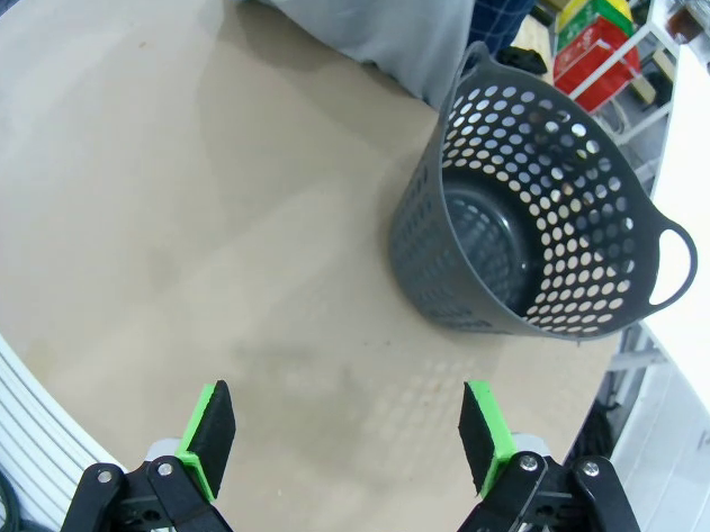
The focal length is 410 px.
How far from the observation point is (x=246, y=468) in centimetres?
38.3

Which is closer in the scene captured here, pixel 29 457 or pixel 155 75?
pixel 29 457

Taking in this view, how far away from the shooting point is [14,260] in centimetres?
36.9

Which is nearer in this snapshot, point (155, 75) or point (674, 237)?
point (155, 75)

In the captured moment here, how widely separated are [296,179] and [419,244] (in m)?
0.193

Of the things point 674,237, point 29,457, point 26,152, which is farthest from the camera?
point 674,237

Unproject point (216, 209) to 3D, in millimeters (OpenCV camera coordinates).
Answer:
(-156, -64, 442)

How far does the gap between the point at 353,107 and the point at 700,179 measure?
864 millimetres

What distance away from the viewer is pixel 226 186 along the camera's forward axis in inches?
17.76

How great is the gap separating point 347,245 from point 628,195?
1.028 ft

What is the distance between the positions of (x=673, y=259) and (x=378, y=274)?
1.936ft

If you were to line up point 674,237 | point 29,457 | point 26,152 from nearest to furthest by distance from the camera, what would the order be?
point 29,457, point 26,152, point 674,237

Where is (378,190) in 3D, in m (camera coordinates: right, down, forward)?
(0.029, -0.092, 0.491)

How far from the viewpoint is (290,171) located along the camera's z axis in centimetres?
47.3

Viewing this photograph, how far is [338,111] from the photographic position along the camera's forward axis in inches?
19.99

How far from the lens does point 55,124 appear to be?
0.418 meters

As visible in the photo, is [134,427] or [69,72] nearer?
[134,427]

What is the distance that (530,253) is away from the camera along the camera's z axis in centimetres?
50.0

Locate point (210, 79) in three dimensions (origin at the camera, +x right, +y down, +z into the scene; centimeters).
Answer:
(-19.1, -24.9, 48.1)

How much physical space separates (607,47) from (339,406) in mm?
1990

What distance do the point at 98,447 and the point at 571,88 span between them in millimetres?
2286

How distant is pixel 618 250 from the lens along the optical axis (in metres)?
0.367

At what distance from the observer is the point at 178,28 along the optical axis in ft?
1.612
